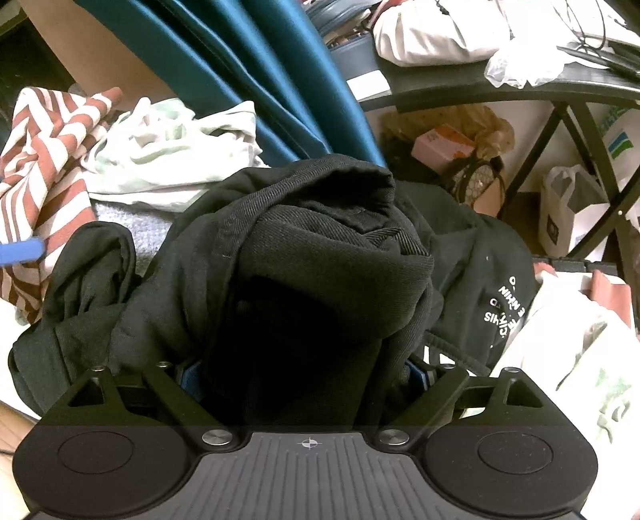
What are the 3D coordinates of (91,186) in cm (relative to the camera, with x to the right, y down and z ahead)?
(-20.3, -8.7, 22.0)

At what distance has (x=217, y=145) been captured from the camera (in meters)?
0.21

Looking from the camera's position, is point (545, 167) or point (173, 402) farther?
point (545, 167)

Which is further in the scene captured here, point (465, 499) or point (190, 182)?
point (190, 182)

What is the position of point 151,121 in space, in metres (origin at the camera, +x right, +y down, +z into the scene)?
(-0.130, -0.132, 0.202)

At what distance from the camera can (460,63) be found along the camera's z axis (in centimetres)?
28.2

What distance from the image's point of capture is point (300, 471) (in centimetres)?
4.8

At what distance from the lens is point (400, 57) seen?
32.5cm

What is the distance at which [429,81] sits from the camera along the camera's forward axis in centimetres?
29.6

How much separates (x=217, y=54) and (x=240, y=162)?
0.14 metres

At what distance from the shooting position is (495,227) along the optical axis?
0.22 meters

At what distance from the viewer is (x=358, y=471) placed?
4.7cm

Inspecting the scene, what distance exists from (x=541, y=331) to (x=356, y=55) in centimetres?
43.7

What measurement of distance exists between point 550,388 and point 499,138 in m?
0.71

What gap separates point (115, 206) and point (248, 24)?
0.24 meters

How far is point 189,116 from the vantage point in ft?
0.96

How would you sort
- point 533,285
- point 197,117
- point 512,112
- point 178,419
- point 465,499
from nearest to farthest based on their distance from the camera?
point 465,499
point 178,419
point 533,285
point 197,117
point 512,112

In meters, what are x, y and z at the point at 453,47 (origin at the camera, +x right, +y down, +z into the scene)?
(0.188, -0.293, 0.260)

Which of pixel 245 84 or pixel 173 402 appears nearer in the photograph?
pixel 173 402

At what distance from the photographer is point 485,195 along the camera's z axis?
0.60 meters

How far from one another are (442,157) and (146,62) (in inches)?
24.90

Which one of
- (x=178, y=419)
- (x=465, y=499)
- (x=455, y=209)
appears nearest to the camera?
(x=465, y=499)

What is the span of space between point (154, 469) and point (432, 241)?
20.7cm
